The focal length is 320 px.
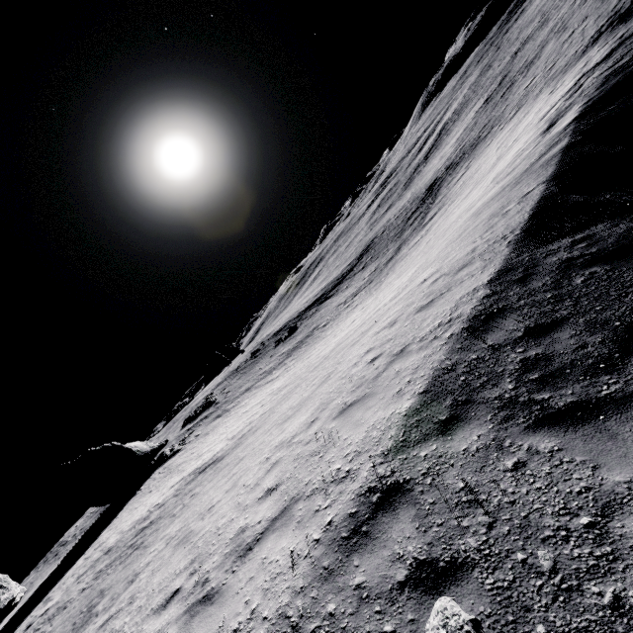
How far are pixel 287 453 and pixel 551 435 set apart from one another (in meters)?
5.51

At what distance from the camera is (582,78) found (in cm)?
2033

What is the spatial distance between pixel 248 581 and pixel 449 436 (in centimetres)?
355

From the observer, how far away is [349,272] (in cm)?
5012

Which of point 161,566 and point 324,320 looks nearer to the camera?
point 161,566

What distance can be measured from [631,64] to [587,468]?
890 inches

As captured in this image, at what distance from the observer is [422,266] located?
1587cm

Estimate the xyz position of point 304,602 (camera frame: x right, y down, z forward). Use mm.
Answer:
(-140, 3242, 3584)

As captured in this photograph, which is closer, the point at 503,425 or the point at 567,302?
the point at 503,425

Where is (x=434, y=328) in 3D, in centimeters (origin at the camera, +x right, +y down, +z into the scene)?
(279, 29, 748)

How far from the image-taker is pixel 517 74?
40875 millimetres

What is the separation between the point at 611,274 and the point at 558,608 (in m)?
5.55

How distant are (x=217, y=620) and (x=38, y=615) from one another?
2028 cm

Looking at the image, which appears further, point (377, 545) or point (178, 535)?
point (178, 535)

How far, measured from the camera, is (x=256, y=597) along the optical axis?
4121 mm

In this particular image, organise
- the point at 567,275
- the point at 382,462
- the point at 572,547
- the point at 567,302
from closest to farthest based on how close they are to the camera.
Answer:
the point at 572,547
the point at 382,462
the point at 567,302
the point at 567,275

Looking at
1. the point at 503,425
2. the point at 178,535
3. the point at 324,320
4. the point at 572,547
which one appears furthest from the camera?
the point at 324,320

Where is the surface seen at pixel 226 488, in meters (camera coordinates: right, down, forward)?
(-2.62, 5.03, 9.27)

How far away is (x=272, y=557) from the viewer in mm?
4621

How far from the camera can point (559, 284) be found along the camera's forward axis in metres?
6.16

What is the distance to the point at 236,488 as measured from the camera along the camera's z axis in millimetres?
8414

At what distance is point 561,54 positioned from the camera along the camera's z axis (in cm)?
2986

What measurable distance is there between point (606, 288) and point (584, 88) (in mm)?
20275
